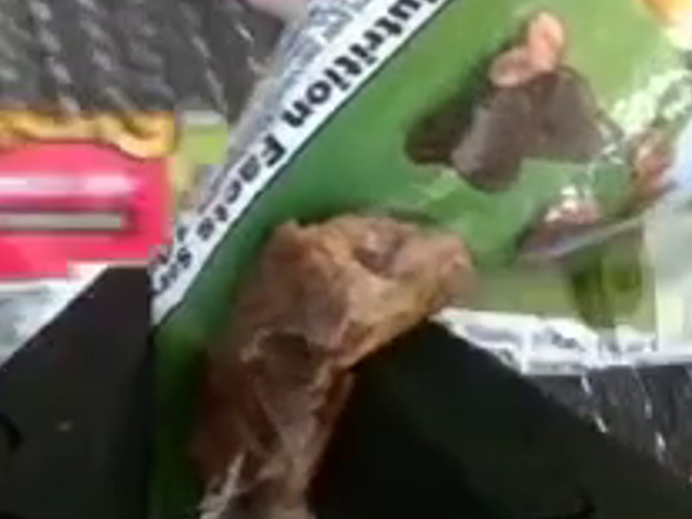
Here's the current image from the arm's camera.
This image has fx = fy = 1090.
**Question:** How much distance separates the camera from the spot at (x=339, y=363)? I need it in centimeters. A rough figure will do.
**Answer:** 9 centimeters

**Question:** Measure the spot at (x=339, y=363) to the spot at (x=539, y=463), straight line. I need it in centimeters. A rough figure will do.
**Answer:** 2 centimeters

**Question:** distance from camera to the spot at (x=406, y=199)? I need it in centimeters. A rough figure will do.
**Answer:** 9 centimeters

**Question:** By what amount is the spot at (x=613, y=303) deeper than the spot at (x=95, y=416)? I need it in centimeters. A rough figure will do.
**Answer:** 7 centimeters

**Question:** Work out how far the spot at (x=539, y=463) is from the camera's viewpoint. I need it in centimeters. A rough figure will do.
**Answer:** 7 centimeters

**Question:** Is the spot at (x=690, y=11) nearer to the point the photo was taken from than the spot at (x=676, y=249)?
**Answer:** yes

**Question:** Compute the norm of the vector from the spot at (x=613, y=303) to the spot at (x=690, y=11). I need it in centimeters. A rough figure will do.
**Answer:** 5 centimeters

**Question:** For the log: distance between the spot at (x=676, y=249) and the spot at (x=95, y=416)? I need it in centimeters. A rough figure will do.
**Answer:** 9 centimeters

